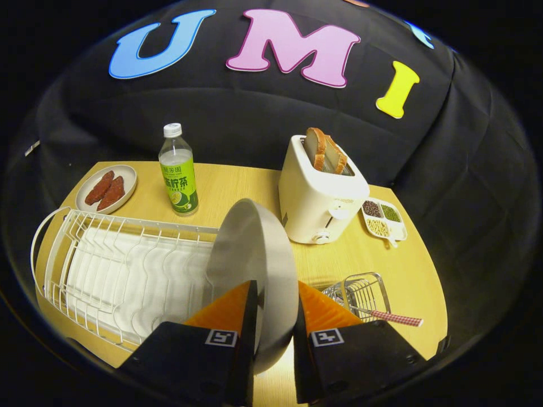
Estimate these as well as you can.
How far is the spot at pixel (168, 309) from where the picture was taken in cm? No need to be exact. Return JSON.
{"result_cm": 20}

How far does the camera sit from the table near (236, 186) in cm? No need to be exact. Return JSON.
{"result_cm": 45}

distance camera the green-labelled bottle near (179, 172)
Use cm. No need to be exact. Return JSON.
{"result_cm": 27}

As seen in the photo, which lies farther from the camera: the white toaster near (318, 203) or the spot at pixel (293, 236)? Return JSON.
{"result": "spot at pixel (293, 236)"}

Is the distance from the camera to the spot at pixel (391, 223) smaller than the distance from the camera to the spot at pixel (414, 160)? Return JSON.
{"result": true}

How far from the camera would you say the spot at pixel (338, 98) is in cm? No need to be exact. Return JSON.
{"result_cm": 45}

